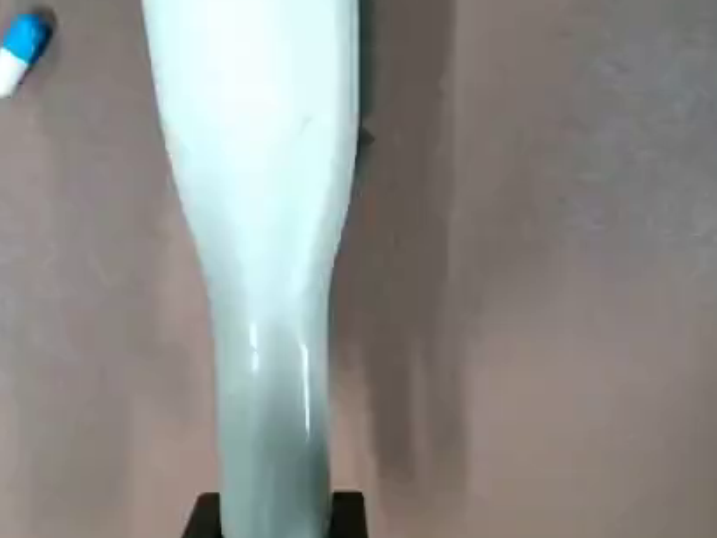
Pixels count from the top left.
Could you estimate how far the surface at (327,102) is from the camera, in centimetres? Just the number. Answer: 11.6
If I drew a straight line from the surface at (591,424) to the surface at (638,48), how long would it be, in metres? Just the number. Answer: 0.114
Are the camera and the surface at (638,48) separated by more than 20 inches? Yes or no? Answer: No.
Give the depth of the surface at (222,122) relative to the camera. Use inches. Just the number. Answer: 4.4
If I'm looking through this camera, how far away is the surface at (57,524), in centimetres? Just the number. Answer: 21.1
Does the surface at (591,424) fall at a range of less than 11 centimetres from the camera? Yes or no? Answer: No.
